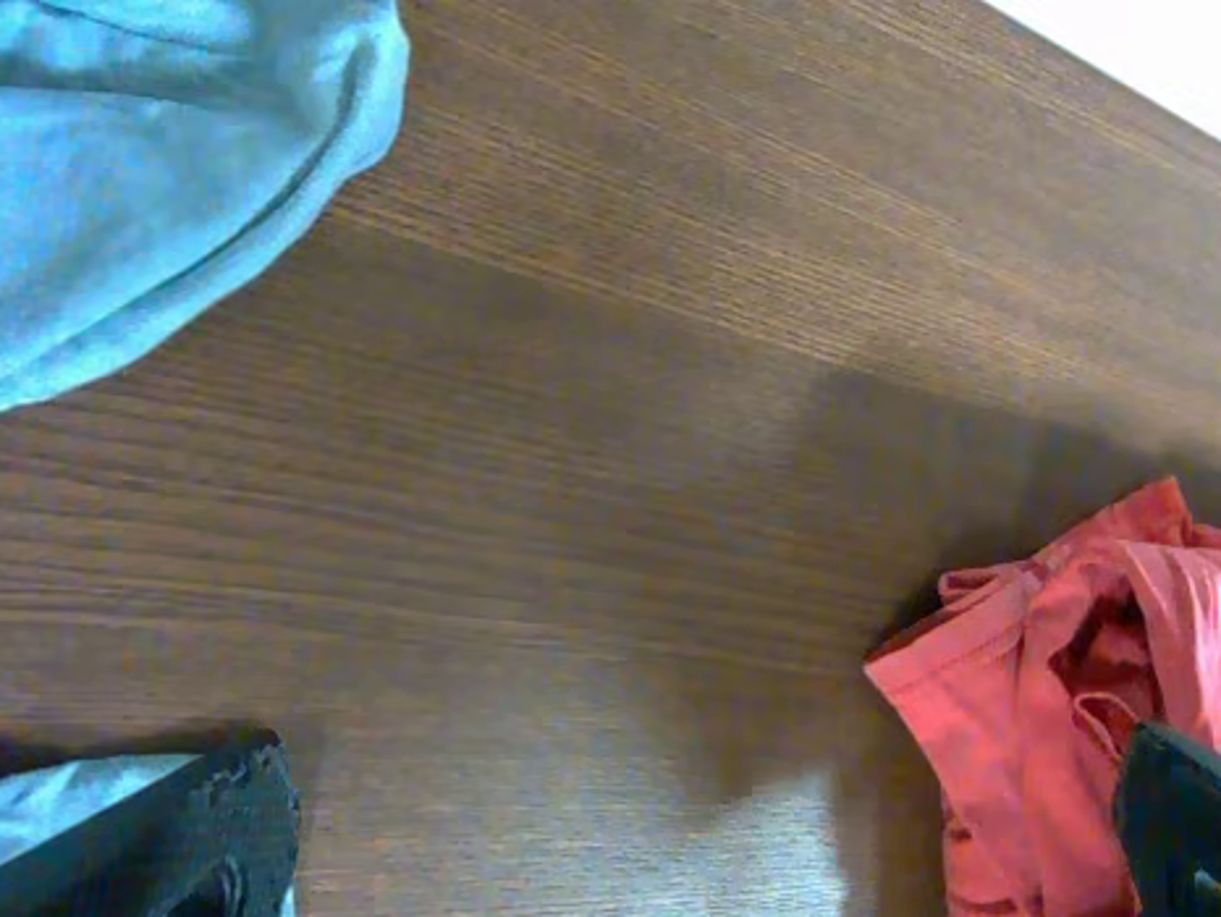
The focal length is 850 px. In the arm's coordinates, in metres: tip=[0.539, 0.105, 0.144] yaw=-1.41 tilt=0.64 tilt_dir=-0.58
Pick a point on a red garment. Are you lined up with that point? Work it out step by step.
Red garment: at (1196, 627)
Spot straight below the gripper: (454, 594)
Gap right in the image ≈ 0.197 m
Gap up in the image ≈ -0.010 m
Image right, in the arm's axes = (cos(yaw), sin(yaw)) = (cos(-1.41), sin(-1.41)) = (0.160, -0.987)
Image up, in the arm's axes = (-sin(yaw), cos(yaw)) = (0.987, 0.160)
Move = gap right × image right + gap up × image up = 0.197 × (0.160, -0.987) + (-0.010) × (0.987, 0.160) = (0.022, -0.196) m
New position = tip + move = (0.539, 0.105) + (0.022, -0.196) = (0.561, -0.091) m
Distance to move = √(0.022² + (-0.196)²) = 0.197 m
Lined up (within 0.02 m)? 0.197 ≥ 0.02, so no
